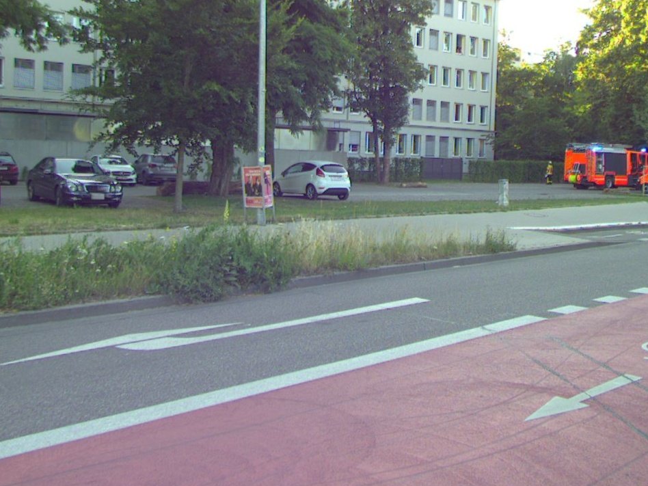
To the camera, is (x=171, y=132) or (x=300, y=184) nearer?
(x=171, y=132)

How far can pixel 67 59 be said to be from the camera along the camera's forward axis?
43.6 meters

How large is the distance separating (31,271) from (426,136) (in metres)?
57.8

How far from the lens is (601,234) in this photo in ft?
53.9

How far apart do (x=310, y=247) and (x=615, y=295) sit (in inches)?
156

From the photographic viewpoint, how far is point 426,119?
62.5 meters

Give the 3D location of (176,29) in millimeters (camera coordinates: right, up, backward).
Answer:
(-3592, 5000, -16046)

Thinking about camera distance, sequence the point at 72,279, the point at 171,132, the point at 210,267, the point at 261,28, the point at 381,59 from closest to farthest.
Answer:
the point at 72,279 < the point at 210,267 < the point at 261,28 < the point at 171,132 < the point at 381,59

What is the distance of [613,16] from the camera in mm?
66749

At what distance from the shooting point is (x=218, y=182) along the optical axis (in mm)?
25183

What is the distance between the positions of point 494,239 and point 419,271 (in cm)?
264

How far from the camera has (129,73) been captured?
691 inches

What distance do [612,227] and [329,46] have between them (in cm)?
1030

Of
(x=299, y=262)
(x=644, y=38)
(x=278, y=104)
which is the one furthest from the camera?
(x=644, y=38)

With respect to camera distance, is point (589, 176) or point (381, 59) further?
point (589, 176)

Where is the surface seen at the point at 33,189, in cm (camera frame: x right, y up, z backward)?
(-921, 162, -2126)

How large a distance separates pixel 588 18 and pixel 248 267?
7153cm

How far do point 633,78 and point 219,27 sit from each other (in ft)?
175

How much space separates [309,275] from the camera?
30.3 feet

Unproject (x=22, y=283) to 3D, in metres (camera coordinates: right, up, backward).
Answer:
(-3.25, -0.41, -7.29)

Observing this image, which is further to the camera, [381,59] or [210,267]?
[381,59]

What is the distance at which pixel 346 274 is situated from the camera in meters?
9.69

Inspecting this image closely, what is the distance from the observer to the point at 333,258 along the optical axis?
9.95 m
